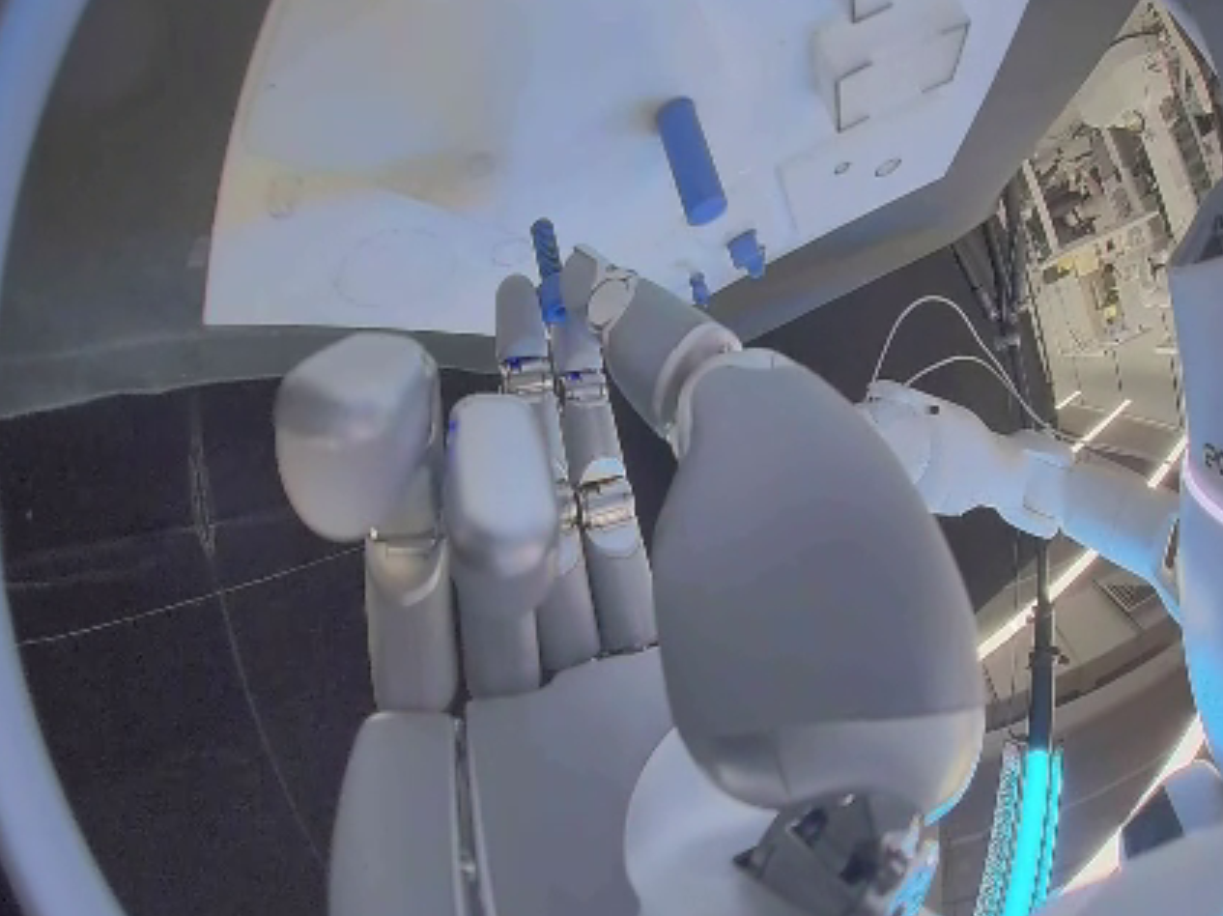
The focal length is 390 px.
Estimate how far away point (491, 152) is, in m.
0.130
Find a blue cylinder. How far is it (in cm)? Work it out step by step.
Pixel: (696, 186)
Edge pixels: (671, 103), (710, 222)
Apparent size = sqrt((710 - 671)**2 + (222 - 103)**2) = 125 px
Real size ~ 4.3 cm
Depth = focal length * real size / apparent size = 390 * 4.3 / 125 = 13.4 cm
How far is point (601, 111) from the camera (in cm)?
13.4
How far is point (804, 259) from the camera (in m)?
0.425
